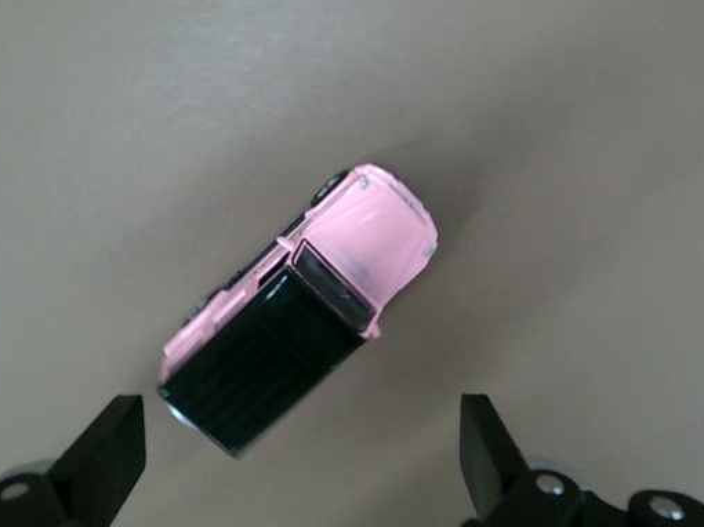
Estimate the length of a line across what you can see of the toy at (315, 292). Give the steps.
Physical span ~ 13.0 cm
Opposite edges: (183, 421), (415, 197)
Span in the image = sqrt((415 - 183)**2 + (421 - 197)**2) = 322 px
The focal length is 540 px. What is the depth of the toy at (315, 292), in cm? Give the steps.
Distance = focal length * physical span / span in the image = 540 * 13.0 / 322 = 21.8 cm
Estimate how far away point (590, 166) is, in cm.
24.6
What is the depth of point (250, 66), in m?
0.23
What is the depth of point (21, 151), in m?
0.23
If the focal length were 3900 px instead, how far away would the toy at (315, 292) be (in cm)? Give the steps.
Distance = focal length * physical span / span in the image = 3900 * 13.0 / 322 = 157.5 cm
